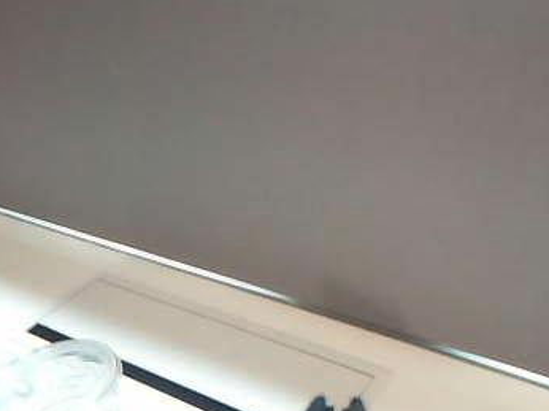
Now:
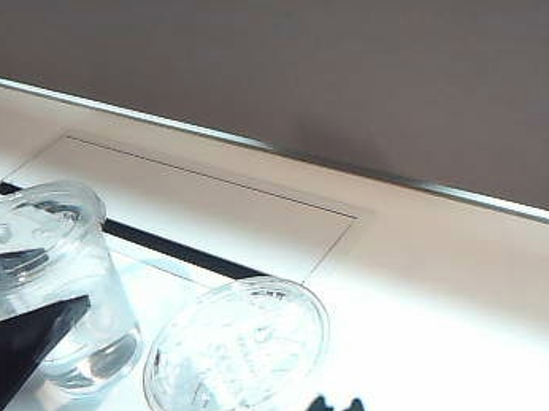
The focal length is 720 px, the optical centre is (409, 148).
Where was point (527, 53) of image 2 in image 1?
[540, 238]
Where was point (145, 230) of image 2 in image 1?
[172, 381]
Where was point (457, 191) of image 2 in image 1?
[471, 355]
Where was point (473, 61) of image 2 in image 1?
[492, 241]
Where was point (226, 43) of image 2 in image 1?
[265, 207]
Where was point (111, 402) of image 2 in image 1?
out of view
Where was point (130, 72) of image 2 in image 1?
[170, 224]
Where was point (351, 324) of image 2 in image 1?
out of view
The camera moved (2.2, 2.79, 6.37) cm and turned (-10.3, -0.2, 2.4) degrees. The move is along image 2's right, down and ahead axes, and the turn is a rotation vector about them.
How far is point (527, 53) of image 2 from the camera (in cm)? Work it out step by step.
Match in image 1: (540, 238)
Lens distortion: small
Corrected for the turn = (540, 238) rotated by (10.3, 0.2, -2.4) degrees = (543, 103)
Disparity in y = 103 - 53 = 50 px
Pixels from centre = 103 - 148 = -45 px
Depth = (focal length * move down - pixels from centre * move ahead) / disparity = (720 * 2.79 - (-45) * 6.37) / 50 = (2008.8 - (-286.65)) / 50 = 2295.45 / 50 = 45.9 cm
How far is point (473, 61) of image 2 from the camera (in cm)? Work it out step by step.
Match in image 1: (492, 241)
Lens distortion: small
Corrected for the turn = (492, 241) rotated by (10.3, 0.2, -2.4) degrees = (495, 107)
Disparity in y = 107 - 61 = 46 px
Pixels from centre = 107 - 148 = -41 px
Depth = (focal length * move down - pixels from centre * move ahead) / disparity = (720 * 2.79 - (-41) * 6.37) / 46 = (2008.8 - (-261.17)) / 46 = 2269.97 / 46 = 49.3 cm
